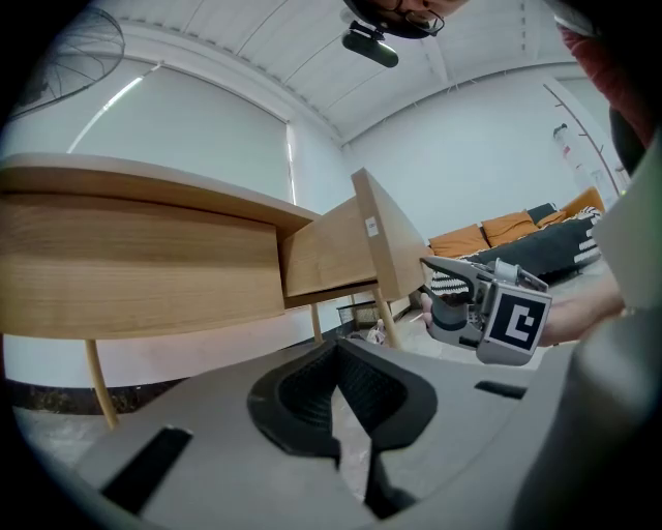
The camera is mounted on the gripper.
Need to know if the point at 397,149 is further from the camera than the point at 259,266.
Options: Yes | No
Yes
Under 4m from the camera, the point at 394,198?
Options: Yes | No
Yes
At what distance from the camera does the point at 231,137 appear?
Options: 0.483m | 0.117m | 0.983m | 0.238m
0.983m
